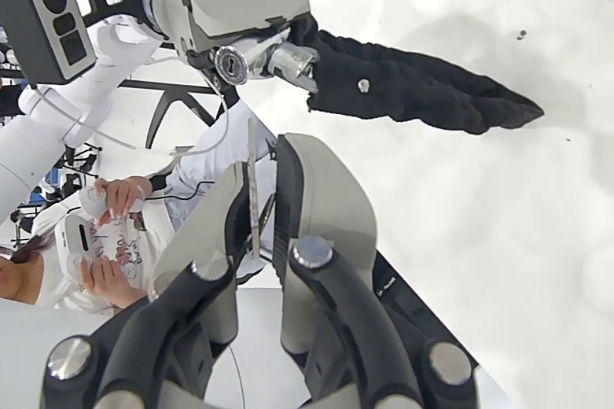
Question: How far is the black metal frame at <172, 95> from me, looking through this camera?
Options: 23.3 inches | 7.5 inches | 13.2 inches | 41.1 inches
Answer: 41.1 inches

